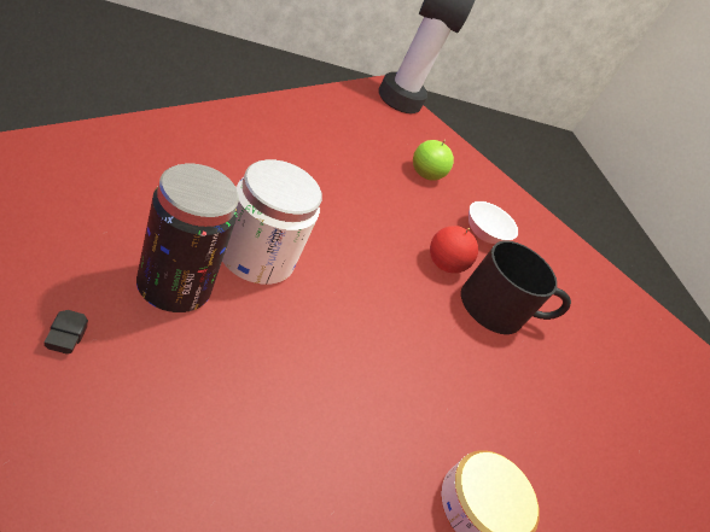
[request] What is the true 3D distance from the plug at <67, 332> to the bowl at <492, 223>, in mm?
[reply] That's roughly 609 mm.
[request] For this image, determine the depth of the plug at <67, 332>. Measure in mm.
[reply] The camera is 489 mm from the plug at <67, 332>.
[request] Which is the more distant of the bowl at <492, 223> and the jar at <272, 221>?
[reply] The bowl is the more distant one.
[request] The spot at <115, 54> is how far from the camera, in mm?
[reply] 2368 mm.
